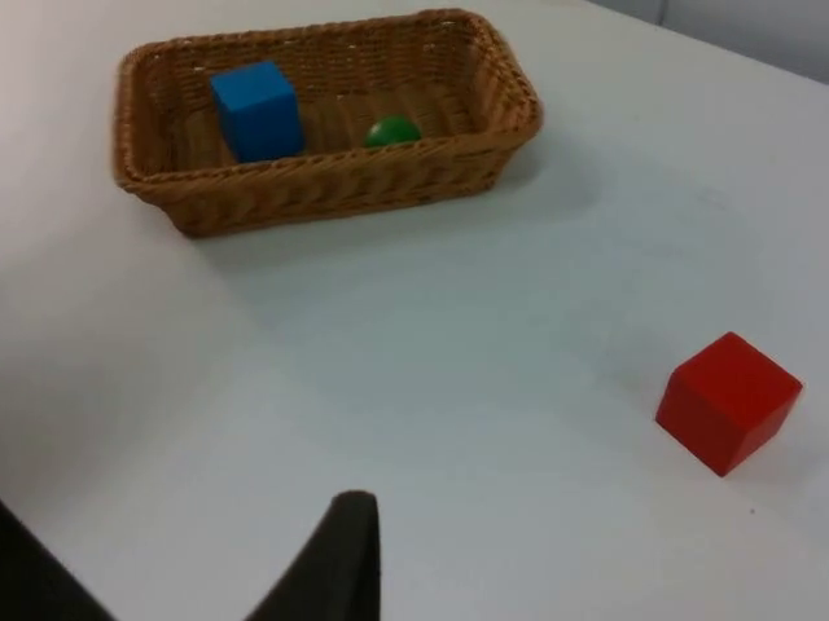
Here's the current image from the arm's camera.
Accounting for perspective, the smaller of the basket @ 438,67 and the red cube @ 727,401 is the red cube.
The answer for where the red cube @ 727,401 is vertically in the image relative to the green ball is down.
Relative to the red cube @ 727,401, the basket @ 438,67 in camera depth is farther.
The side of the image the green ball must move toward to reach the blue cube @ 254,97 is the left.
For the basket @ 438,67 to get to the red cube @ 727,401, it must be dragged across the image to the right.
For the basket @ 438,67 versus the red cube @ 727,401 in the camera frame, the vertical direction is up.
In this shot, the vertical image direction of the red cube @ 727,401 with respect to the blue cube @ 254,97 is down.
